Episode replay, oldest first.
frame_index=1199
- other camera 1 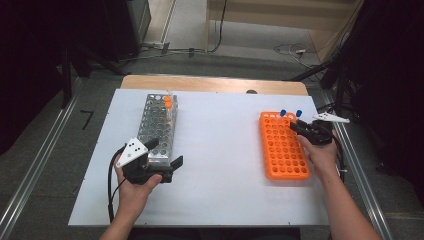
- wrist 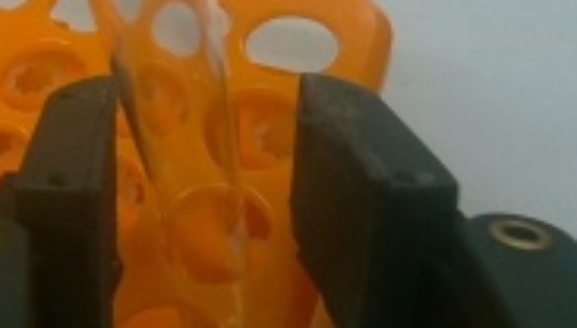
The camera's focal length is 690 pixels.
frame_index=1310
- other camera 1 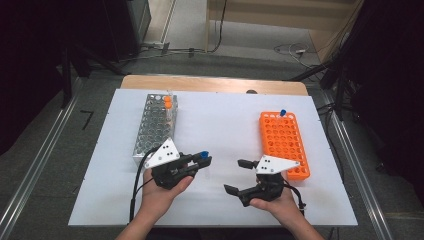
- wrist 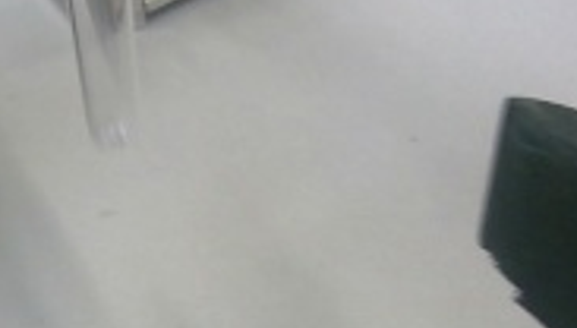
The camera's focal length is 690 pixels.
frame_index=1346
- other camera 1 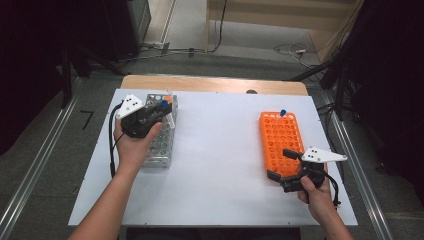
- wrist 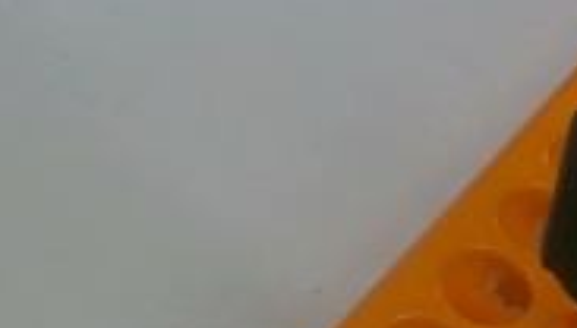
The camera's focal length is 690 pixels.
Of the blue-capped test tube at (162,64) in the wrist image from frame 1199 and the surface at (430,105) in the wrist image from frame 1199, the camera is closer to the blue-capped test tube at (162,64) in the wrist image from frame 1199.
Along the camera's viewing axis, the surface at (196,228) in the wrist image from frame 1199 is 10.5 centimetres out.
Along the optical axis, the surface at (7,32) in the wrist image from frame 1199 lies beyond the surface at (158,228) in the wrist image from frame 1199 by 3.0 centimetres.
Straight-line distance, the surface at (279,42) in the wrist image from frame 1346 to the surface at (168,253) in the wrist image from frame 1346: 10.9 centimetres.
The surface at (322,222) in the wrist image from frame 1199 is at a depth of 9.1 centimetres.
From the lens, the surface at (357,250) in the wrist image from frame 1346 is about 22.1 centimetres away.
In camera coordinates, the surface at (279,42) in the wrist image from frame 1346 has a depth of 28.8 centimetres.
